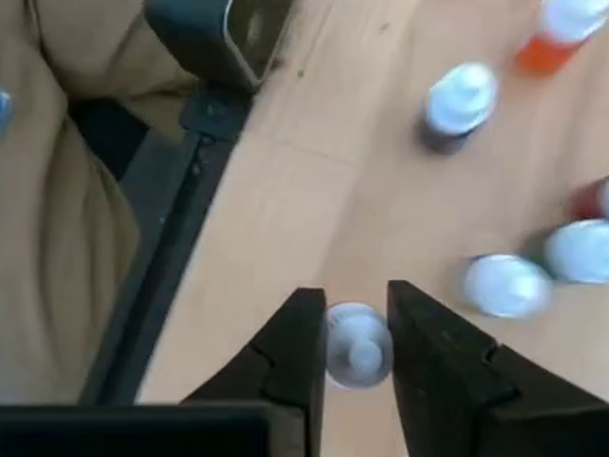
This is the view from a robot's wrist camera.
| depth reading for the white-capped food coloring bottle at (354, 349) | 9.0 centimetres |
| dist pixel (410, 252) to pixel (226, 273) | 6.5 centimetres |
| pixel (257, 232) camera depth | 18.1 centimetres |
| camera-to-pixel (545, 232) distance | 17.4 centimetres |
